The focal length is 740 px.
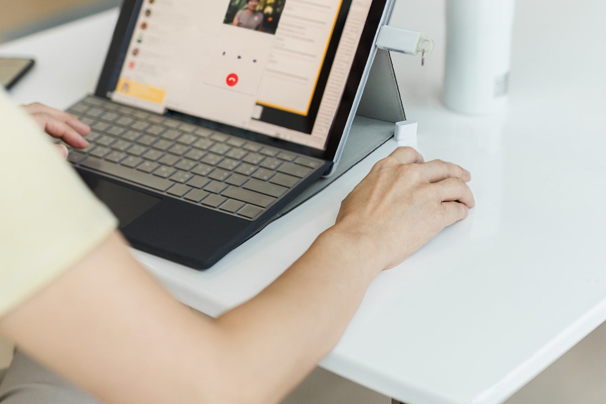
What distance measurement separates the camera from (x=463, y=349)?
0.60 metres

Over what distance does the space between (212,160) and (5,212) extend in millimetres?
433

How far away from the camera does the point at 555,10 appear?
1.25 m

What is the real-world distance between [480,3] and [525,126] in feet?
0.54

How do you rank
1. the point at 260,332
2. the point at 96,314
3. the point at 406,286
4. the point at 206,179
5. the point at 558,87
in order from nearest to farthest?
the point at 96,314, the point at 260,332, the point at 406,286, the point at 206,179, the point at 558,87

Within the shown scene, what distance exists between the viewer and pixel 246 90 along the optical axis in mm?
893

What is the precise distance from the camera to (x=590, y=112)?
946 mm

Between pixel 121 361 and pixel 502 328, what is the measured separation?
32cm

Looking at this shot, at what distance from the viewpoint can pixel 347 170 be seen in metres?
0.86

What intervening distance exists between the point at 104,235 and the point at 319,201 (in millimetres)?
392

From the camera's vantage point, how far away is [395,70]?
111cm

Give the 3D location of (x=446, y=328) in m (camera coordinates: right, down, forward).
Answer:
(0.12, 0.11, 0.62)

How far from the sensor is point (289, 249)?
74 cm

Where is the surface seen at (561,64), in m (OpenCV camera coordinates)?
(0.38, -0.20, 1.08)

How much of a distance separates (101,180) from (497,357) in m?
0.48

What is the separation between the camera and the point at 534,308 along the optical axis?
2.09 ft

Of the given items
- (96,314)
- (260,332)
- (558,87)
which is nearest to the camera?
(96,314)

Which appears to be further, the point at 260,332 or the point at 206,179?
the point at 206,179

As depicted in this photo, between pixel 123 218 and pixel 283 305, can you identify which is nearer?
pixel 283 305

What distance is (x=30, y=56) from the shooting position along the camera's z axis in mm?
1189

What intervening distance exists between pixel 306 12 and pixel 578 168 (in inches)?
14.1

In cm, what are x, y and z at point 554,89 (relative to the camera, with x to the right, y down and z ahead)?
(35, -15, 101)
